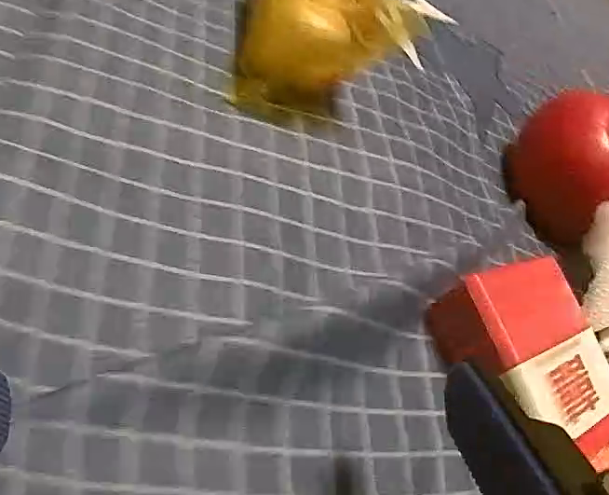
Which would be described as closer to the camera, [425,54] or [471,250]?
[471,250]

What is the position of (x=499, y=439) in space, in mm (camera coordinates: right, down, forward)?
(35, 33, 92)

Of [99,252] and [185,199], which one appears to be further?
[185,199]

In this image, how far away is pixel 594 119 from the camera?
0.24 m

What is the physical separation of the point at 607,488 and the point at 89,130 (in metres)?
0.15

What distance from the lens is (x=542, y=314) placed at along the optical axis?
0.542 feet

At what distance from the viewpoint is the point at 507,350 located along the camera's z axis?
15.4 cm

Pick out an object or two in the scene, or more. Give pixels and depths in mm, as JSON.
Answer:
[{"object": "red apple", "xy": [578, 162], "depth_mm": 235}]

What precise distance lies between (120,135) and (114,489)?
0.319 feet

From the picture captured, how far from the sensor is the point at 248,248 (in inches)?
6.20

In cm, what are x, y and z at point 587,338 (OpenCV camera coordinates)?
(9.2, 3.0, 16.8)

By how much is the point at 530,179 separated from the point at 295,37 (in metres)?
0.13

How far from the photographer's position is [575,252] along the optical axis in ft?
0.82

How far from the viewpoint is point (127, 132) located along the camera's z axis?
15.7 centimetres

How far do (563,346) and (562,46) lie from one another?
1.200 ft

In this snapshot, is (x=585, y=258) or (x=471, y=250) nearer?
(x=471, y=250)

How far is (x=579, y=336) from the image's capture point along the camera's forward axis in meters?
0.17

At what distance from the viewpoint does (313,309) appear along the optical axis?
0.518 ft
